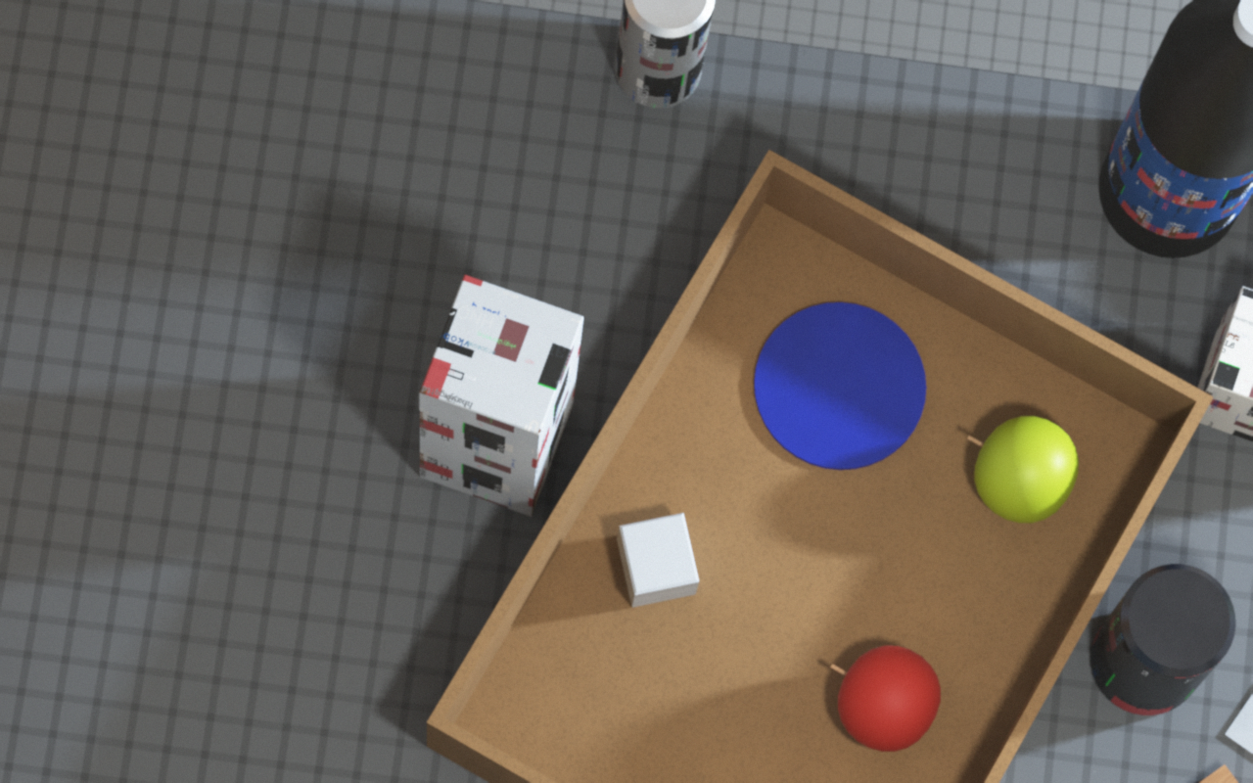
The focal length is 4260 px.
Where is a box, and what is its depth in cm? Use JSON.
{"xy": [498, 394], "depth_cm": 236.2}
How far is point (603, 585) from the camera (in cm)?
253.2
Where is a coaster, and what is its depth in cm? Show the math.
Position in the image: (840, 386)
Edge pixels: (754, 386), (925, 386)
Size in the image = 925 - 754 = 171 px
True size ≈ 10.3 cm
Depth = focal length × true size / size in the image = 4260 × 10.3 / 171 = 256.6 cm
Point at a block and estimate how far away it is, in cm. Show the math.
Position in the image: (657, 560)
Edge pixels: (649, 520), (666, 599)
Size in the image = √((666 - 649)² + (599 - 520)²) = 81 px
True size ≈ 4.8 cm
Depth = focal length × true size / size in the image = 4260 × 4.8 / 81 = 252.4 cm
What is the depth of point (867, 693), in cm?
246.3
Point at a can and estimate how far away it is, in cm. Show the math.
Position in the image: (662, 49)
Edge pixels: (618, 46), (702, 56)
Size in the image = √((702 - 618)² + (56 - 46)²) = 85 px
True size ≈ 5.1 cm
Depth = focal length × true size / size in the image = 4260 × 5.1 / 85 = 255.6 cm
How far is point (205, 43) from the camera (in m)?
2.613
